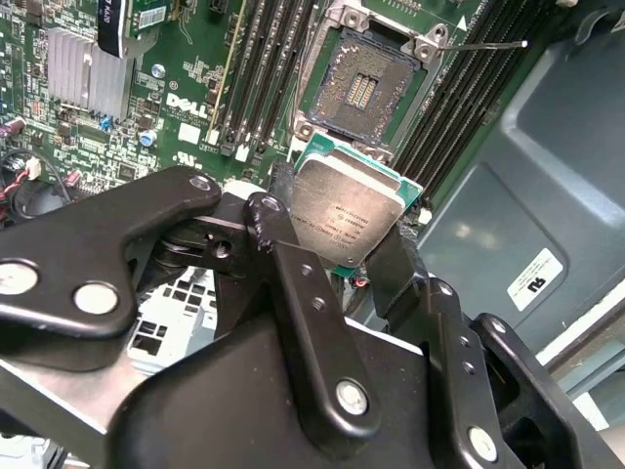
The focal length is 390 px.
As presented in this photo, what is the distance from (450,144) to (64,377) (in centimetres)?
25.5

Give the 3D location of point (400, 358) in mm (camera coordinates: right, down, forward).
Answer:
(20, 28, 85)

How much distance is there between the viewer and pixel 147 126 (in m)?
0.254

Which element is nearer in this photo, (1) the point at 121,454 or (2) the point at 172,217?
(1) the point at 121,454

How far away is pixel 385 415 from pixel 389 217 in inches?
3.51

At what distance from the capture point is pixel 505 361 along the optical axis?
0.330ft

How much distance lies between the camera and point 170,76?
239mm

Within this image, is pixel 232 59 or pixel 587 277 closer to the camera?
pixel 587 277

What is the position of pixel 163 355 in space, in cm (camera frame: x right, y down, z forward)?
(-10.7, 8.9, 27.7)

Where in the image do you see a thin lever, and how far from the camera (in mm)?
(488, 45), 189 mm

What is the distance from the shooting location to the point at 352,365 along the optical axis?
6.7 centimetres

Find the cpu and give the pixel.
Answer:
(348,210)

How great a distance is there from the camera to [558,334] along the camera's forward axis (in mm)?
162

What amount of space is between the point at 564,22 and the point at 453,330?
0.222 m

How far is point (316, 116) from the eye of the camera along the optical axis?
249 millimetres

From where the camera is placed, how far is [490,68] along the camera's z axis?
23.4 centimetres

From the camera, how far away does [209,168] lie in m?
0.274

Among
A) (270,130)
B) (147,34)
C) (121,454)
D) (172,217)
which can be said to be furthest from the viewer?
(270,130)

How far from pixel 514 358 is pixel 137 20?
0.190m
